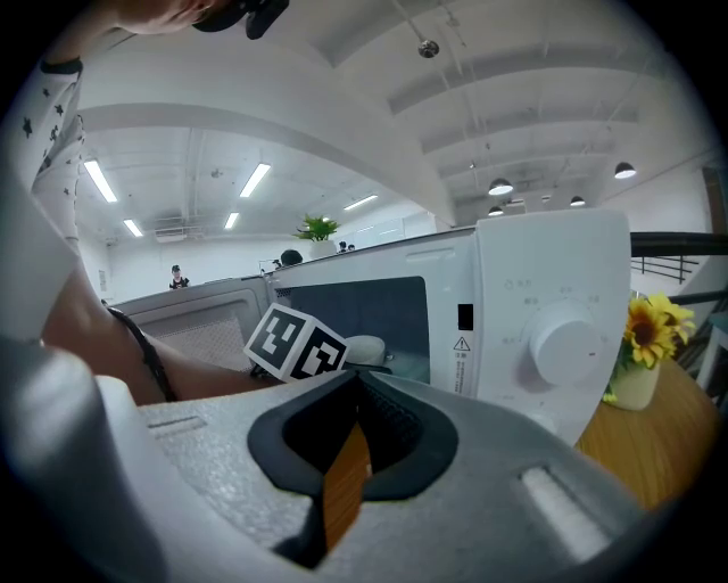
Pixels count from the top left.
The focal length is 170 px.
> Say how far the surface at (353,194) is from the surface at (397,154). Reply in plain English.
Measured point to point, the surface at (353,194) and the surface at (397,154) are 2.50 m apart.
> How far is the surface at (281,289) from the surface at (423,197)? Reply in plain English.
The estimated distance from the surface at (423,197) to the surface at (281,289) is 3.67 m.
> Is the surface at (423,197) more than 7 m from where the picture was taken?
no
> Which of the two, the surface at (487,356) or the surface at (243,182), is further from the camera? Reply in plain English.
Measured from the camera, the farther of the surface at (487,356) and the surface at (243,182) is the surface at (243,182).
